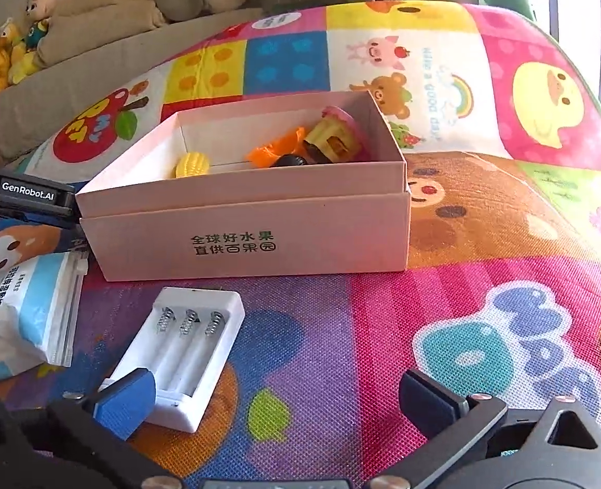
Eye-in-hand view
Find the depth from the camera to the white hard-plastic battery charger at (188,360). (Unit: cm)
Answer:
15.9 centimeters
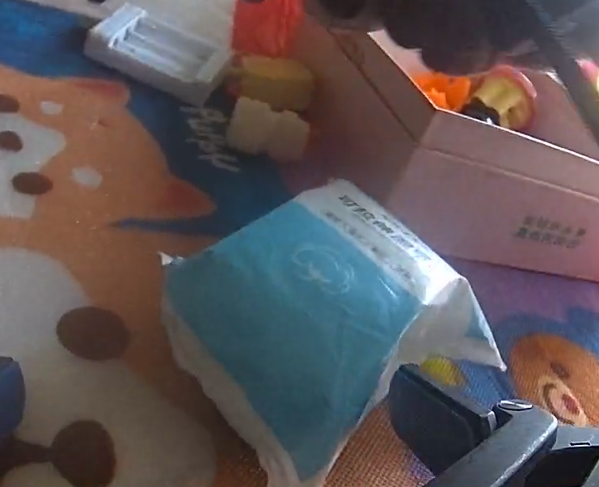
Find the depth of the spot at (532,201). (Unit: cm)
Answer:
27.7 centimeters
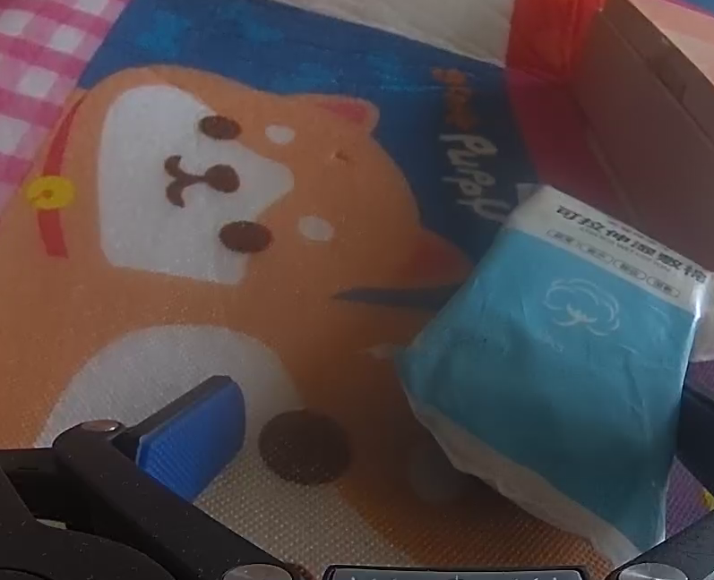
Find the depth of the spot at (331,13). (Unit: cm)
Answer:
32.7 centimeters
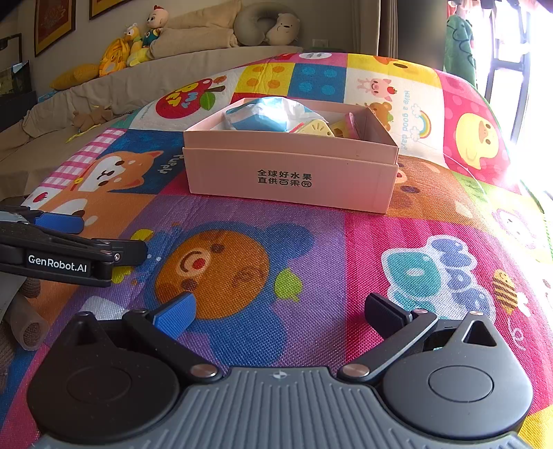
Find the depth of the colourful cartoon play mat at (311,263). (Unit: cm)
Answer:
18.2 centimeters
